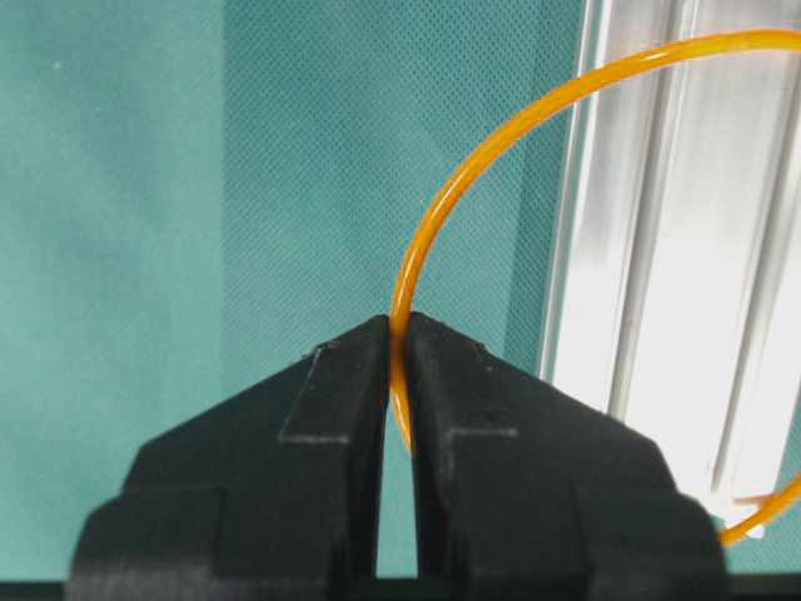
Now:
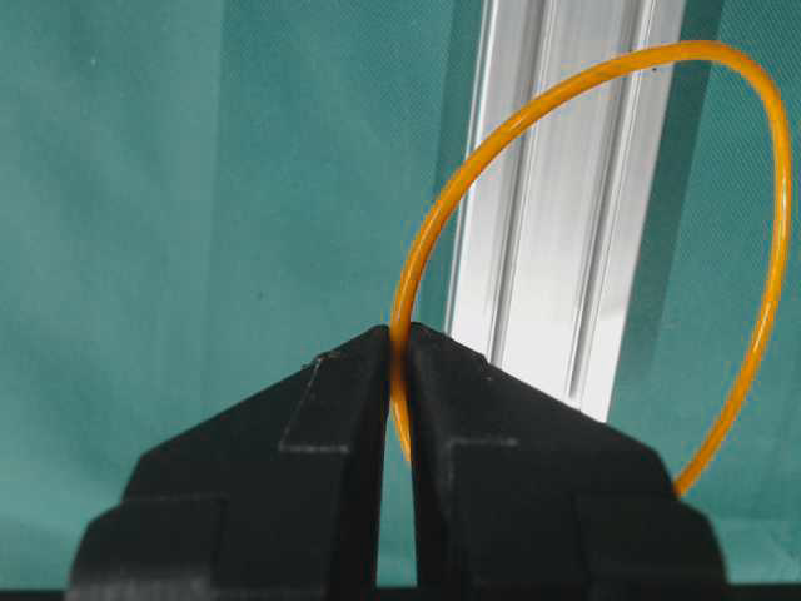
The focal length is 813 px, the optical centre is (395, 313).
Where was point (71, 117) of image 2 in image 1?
[35, 140]
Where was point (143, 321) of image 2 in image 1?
[142, 397]
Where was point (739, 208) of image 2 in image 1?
out of view
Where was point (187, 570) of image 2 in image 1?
on the gripper
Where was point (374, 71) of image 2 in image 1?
[435, 63]
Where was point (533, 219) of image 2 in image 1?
[666, 266]
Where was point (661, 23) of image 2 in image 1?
out of view
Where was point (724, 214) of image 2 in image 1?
out of view
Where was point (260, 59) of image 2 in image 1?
[279, 53]
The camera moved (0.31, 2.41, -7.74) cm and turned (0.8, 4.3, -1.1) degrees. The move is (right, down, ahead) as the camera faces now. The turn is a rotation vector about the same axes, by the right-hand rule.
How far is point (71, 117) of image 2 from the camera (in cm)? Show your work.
Same point in image 1: (35, 140)
Lens distortion: small
Corrected for the turn = (35, 140) rotated by (-0.8, -4.3, 1.1) degrees = (-36, 138)
Shift in x = -36 - 71 = -107 px
Pixels from centre = -36 - 395 = -431 px
Depth = (focal length * move right - pixels from centre * move ahead) / shift = (813 * 0.31 - (-431) * (-7.74)) / (-107) = (252.03 - 3335.94) / (-107) = -3083.91 / (-107) = 28.8 cm
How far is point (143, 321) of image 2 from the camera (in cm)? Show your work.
Same point in image 1: (142, 397)
Lens distortion: small
Corrected for the turn = (142, 397) rotated by (-0.8, -4.3, 1.1) degrees = (71, 405)
Shift in y = 405 - 321 = 84 px
Pixels from centre = 405 - 313 = 92 px
Depth = (focal length * move down - pixels from centre * move ahead) / shift = (813 * 2.41 - 92 * (-7.74)) / 84 = (1959.33 - (-712.08)) / 84 = 2671.41 / 84 = 31.8 cm
